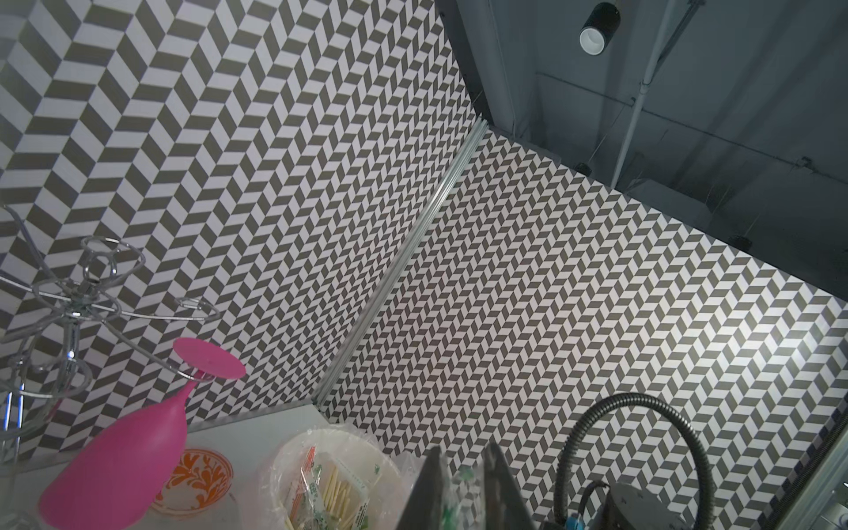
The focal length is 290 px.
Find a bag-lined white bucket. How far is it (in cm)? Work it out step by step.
Location: (283, 462)
Edge pixels: (256, 477), (402, 477)
Span in pixels = 402 - 256 = 146 px
True span: about 18.9 cm
Distance from the camera = focal length * true span / span in pixels = 290 * 18.9 / 146 = 37.5 cm
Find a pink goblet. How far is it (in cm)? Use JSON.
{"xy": [120, 462], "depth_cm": 30.0}
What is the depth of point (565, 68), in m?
2.086
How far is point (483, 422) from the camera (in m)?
0.728
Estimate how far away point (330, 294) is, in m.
0.715
